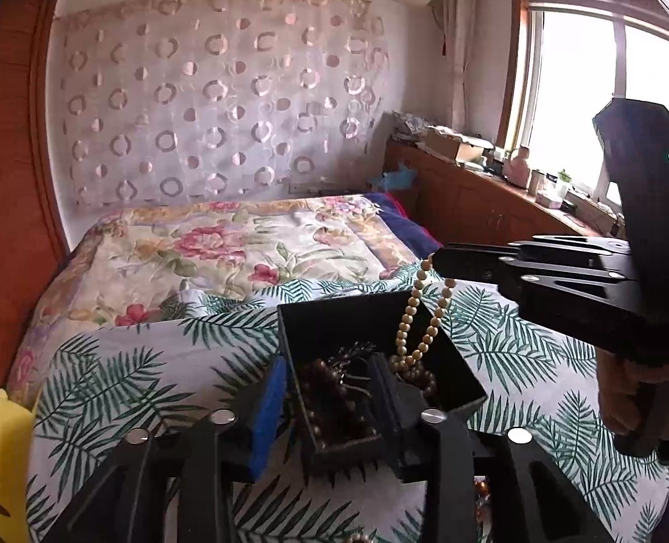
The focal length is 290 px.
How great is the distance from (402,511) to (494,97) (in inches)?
87.19

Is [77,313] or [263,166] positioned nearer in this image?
[77,313]

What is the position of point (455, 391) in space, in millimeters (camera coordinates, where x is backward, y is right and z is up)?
(-205, 97, -94)

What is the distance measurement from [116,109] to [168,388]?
1.954 m

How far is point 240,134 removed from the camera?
5.575 ft

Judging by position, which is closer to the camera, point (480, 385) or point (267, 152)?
point (480, 385)

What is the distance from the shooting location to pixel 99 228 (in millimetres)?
914

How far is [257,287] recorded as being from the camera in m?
0.785

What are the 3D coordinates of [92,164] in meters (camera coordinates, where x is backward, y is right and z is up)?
(-1.333, -1.581, 0.737)

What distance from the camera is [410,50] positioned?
1.711 meters

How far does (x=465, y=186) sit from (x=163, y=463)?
1743mm

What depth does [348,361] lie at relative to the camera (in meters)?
0.239

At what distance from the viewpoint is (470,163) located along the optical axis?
1556 millimetres

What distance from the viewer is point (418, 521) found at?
14.0 centimetres

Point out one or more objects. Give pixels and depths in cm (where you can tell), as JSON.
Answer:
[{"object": "palm-leaf sheet", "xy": [138, 369], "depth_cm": 21.8}, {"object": "black jewelry box", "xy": [461, 369], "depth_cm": 20.0}, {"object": "cream bead necklace", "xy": [417, 319]}]

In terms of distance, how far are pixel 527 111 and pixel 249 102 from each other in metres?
1.850

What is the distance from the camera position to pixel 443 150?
1.635 meters

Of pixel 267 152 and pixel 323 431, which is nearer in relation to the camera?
pixel 323 431
